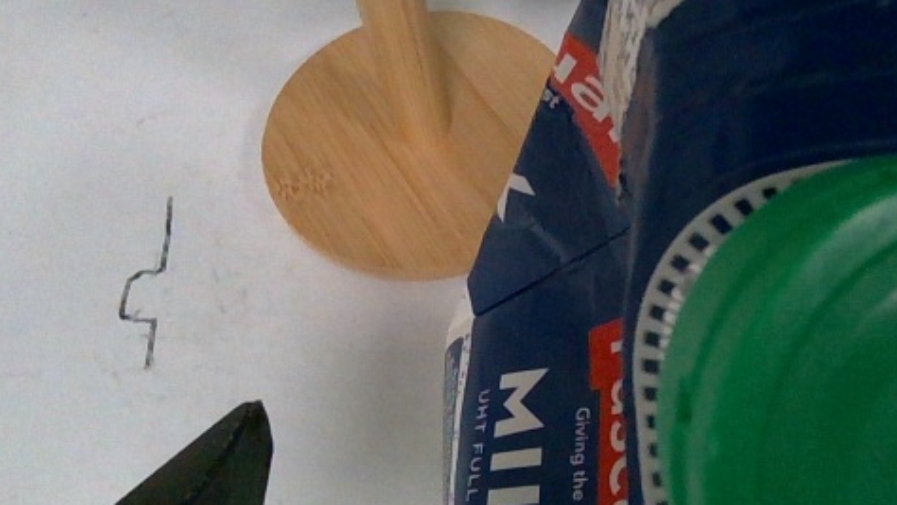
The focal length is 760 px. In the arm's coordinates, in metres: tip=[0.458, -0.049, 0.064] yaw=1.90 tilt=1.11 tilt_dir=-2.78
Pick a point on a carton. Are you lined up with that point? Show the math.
Carton: pixel (545, 449)
Going straight down, the gripper lands at: (559, 447)
Error right in the image ≈ -0.002 m
Error up in the image ≈ 0.001 m
Image right, in the arm's axes = (cos(yaw), sin(yaw)) = (cos(1.90), sin(1.90)) = (-0.323, 0.946)
Image up, in the arm's axes = (-sin(yaw), cos(yaw)) = (-0.946, -0.323)
Move = error right × image right + error up × image up = -0.002 × (-0.323, 0.946) + 0.001 × (-0.946, -0.323) = (0.000, -0.002) m
New position = tip + move = (0.458, -0.049) + (0.000, -0.002) = (0.458, -0.051) m
Length of the move = √(0.000² + (-0.002)²) = 0.002 m
Lined up (within 0.02 m)? 0.002 < 0.02, so yes
